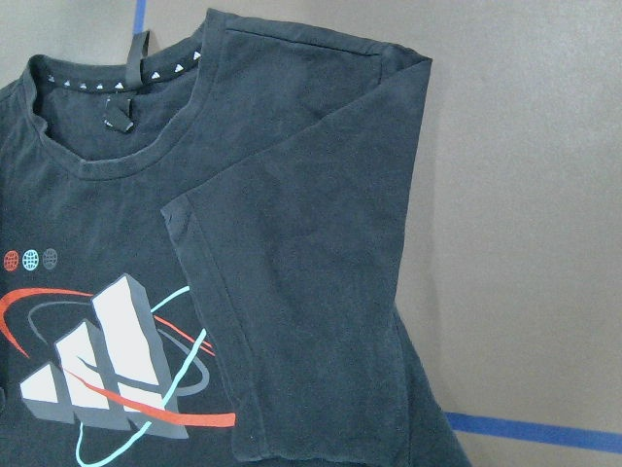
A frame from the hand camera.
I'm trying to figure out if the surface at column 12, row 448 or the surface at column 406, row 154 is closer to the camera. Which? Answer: The surface at column 406, row 154
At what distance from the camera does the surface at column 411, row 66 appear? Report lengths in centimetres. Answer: Approximately 28.7 centimeters
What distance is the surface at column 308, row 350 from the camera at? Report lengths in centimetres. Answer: Approximately 28.3 centimeters
